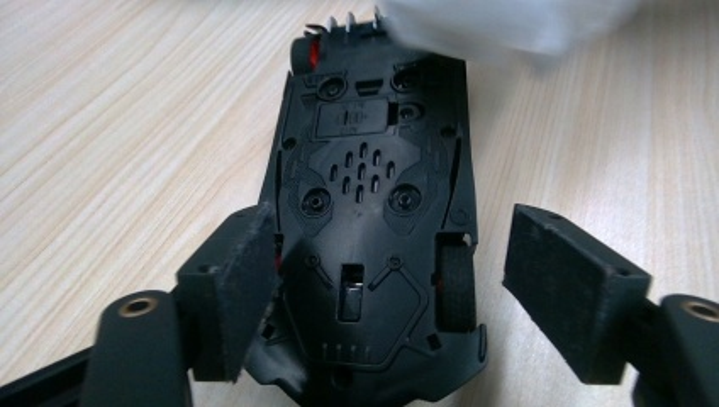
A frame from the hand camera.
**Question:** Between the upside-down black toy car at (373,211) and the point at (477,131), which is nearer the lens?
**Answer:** the upside-down black toy car at (373,211)

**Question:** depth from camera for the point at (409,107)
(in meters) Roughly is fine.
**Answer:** 0.11 m

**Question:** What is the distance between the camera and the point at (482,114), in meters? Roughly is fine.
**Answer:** 0.17 m

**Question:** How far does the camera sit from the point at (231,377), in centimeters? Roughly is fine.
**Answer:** 7 cm

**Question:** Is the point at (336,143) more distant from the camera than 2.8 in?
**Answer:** yes

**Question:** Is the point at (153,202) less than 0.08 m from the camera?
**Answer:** no

